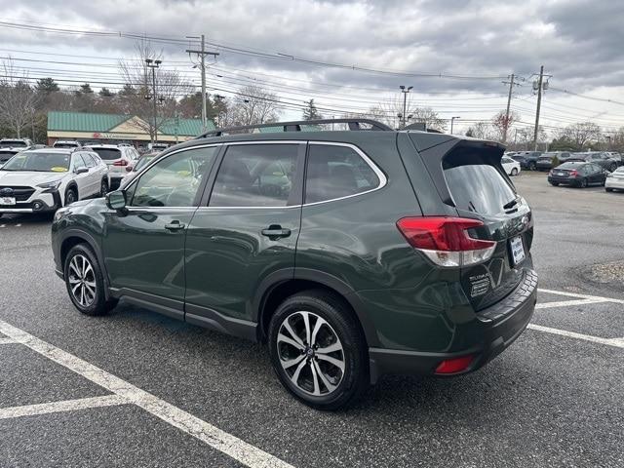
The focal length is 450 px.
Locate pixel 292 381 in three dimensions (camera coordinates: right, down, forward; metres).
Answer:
(-0.14, 1.00, 3.09)

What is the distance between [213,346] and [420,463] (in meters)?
2.07

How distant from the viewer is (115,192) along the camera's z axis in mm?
4055

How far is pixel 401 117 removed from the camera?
1949 inches

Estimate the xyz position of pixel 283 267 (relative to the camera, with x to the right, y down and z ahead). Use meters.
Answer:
(-0.19, 0.22, 2.94)

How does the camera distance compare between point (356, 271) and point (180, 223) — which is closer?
point (356, 271)

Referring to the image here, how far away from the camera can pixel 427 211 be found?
252 centimetres

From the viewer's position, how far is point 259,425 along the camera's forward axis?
281 cm

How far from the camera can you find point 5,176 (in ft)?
32.1

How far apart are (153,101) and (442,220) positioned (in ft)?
131

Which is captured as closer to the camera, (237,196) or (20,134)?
(237,196)

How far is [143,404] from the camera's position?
3014mm

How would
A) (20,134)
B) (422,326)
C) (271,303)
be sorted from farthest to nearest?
1. (20,134)
2. (271,303)
3. (422,326)

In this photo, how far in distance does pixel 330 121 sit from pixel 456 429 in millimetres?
2111

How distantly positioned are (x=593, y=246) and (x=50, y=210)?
11127 mm

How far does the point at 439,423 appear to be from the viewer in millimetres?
2848

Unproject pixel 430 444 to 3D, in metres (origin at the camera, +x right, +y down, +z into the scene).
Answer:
(0.69, 1.22, 2.64)

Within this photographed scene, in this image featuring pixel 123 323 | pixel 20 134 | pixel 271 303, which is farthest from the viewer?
pixel 20 134

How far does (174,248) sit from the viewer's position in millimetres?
3586

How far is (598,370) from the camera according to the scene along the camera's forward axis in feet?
11.6

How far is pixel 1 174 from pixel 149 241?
8.48 m

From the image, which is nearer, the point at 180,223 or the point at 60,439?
the point at 60,439

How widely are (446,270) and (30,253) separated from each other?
7.17 metres
